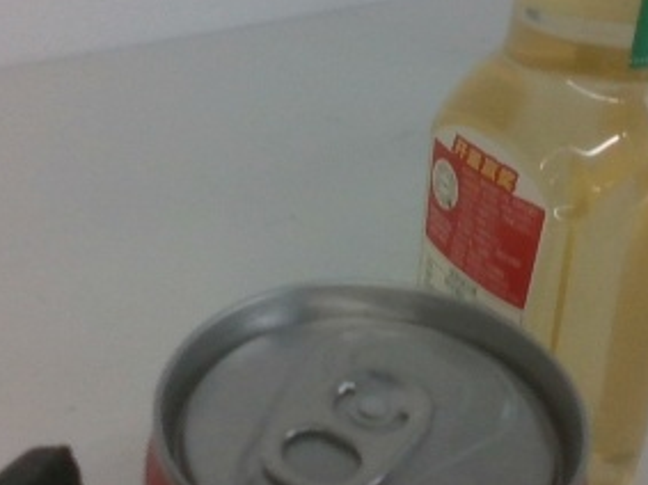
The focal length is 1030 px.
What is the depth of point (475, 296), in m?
0.261
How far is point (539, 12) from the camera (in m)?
0.236
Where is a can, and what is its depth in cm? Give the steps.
Location: (367, 454)
Opposite edges: (147, 470), (582, 470)
Size in the image = 582 - 147 = 435 px
Physical size ≈ 5.4 cm
Distance = focal length * physical size / size in the image = 1030 * 5.4 / 435 = 12.8 cm
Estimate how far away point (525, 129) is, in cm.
23.7
